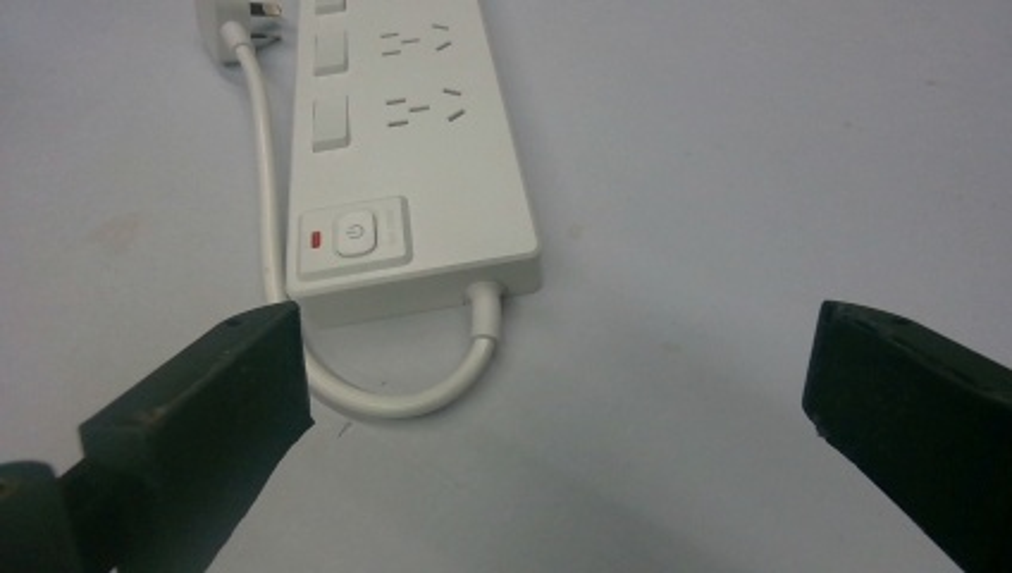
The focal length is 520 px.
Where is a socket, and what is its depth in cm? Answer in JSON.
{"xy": [411, 220], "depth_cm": 18.1}
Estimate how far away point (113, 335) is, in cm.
19.2
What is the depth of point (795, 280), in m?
0.192
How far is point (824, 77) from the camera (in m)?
0.245
